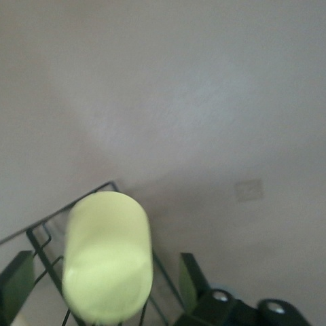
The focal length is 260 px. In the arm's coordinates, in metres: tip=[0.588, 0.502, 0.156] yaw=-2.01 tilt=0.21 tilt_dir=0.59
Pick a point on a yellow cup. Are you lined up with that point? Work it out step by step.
Yellow cup: pixel (107, 254)
Spot straight below the gripper: (109, 259)
Offset right in the image ≈ -0.001 m
Offset up in the image ≈ 0.003 m
Image right, in the arm's axes = (cos(yaw), sin(yaw)) = (cos(-2.01), sin(-2.01)) = (-0.425, -0.905)
Image up, in the arm's axes = (-sin(yaw), cos(yaw)) = (0.905, -0.425)
Move = offset right × image right + offset up × image up = -0.001 × (-0.425, -0.905) + 0.003 × (0.905, -0.425) = (0.003, 0.000) m
Goal = tip + move = (0.588, 0.502) + (0.003, 0.000) = (0.591, 0.502) m
Distance to move = √(0.003² + 0.000²) = 0.003 m
Lined up (within 0.02 m)? 0.003 < 0.02, so yes
